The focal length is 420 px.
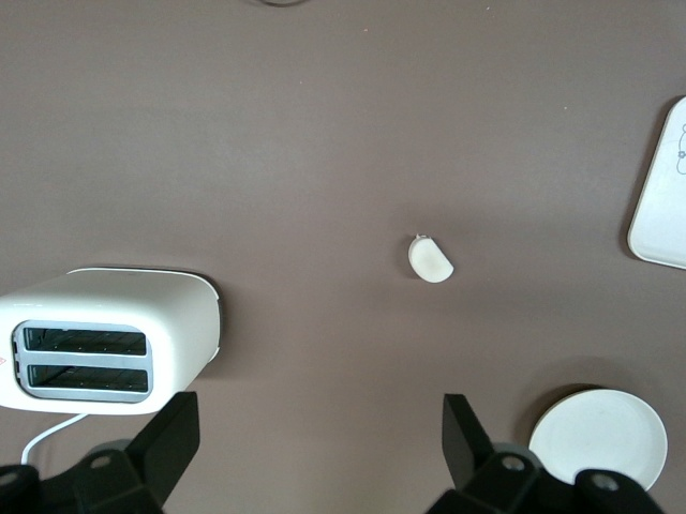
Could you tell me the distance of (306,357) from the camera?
1.954 feet

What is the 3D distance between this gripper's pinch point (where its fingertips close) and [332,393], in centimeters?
45.9

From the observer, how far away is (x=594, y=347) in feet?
1.95

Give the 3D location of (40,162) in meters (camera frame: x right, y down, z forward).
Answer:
(-0.411, -0.133, 0.552)

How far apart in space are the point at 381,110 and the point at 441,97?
79 mm

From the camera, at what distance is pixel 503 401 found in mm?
606

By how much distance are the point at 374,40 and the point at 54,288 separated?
0.49m

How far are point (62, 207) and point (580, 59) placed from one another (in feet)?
2.34

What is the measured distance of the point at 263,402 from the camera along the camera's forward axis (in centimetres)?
60.7

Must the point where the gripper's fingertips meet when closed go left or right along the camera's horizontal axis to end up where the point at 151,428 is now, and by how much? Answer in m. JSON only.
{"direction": "left", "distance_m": 0.047}

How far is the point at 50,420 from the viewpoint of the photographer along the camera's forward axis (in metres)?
0.61

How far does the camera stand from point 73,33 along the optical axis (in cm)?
52.6

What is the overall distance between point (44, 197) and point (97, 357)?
0.27 meters

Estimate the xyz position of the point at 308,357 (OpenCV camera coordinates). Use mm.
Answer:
(-55, 137, 596)

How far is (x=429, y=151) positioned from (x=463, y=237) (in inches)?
4.90

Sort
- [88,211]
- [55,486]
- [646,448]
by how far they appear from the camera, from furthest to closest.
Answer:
[646,448] > [88,211] > [55,486]

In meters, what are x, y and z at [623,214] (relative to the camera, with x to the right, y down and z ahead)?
(0.377, -0.064, 0.561)

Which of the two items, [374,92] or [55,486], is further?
[374,92]

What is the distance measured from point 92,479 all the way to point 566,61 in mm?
633

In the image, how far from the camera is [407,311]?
0.58 meters

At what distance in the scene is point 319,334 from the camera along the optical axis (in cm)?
59.0

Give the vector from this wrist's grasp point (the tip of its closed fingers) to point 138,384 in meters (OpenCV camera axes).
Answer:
(-0.217, 0.073, 0.289)

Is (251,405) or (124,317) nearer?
(124,317)

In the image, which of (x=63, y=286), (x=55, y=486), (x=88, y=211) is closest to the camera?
(x=55, y=486)

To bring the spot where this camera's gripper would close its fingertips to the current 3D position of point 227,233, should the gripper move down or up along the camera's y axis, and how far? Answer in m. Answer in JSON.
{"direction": "up", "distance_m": 0.100}

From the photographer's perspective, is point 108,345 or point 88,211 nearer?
point 108,345

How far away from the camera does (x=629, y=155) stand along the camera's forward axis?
54.8 centimetres
